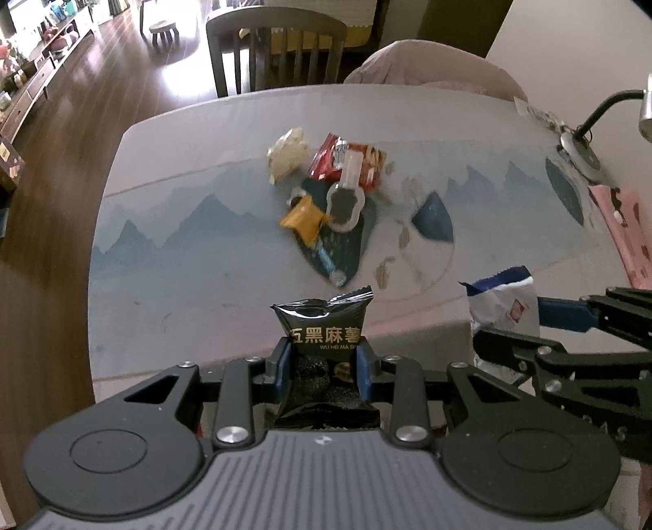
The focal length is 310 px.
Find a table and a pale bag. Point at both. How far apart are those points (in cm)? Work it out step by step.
Table: pixel (183, 261), depth ≈ 37.6 cm
Pale bag: pixel (287, 153), depth ≈ 40.7 cm
Offset across the image ≈ 20.4 cm
Depth offset = 40.7 − 37.6 = 3.1 cm
Total distance = √(offset across the image² + depth offset²) = √(20.4² + 3.1²) = 20.6 cm
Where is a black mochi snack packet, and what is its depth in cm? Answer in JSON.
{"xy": [324, 326], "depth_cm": 14.2}
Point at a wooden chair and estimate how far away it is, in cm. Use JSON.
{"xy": [277, 20], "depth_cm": 69.9}
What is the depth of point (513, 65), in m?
0.823
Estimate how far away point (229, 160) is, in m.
0.443
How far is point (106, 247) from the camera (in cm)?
36.9
